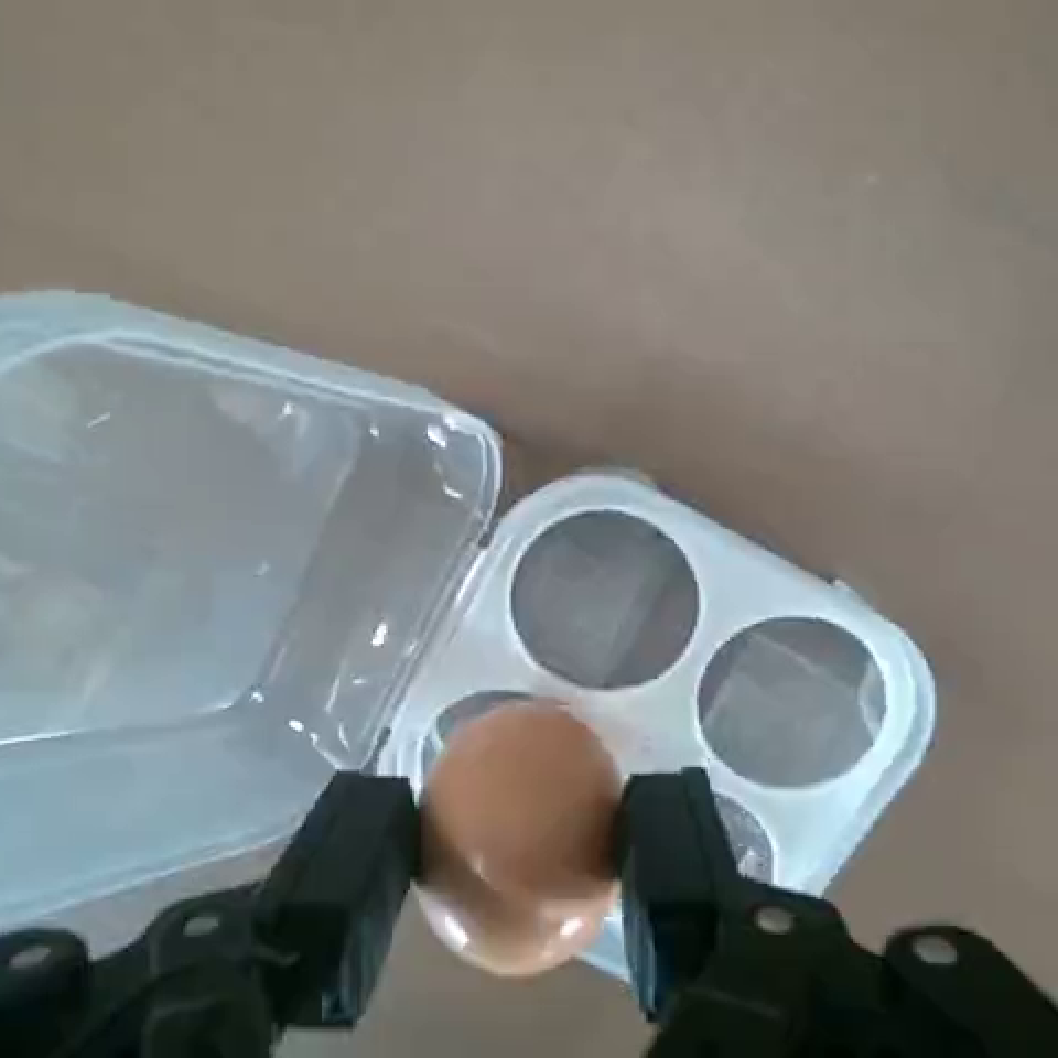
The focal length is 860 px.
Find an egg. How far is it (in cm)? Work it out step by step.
Position in the image: (514, 854)
Endpoints: (521, 699), (521, 977)
Size in the image = 977 − 699 = 278 px
Physical size ≈ 4.4 cm
Distance = focal length × physical size / size in the image = 860 × 4.4 / 278 = 13.6 cm
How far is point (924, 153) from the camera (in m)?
0.188
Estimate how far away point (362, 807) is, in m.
0.125
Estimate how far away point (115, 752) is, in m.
0.162
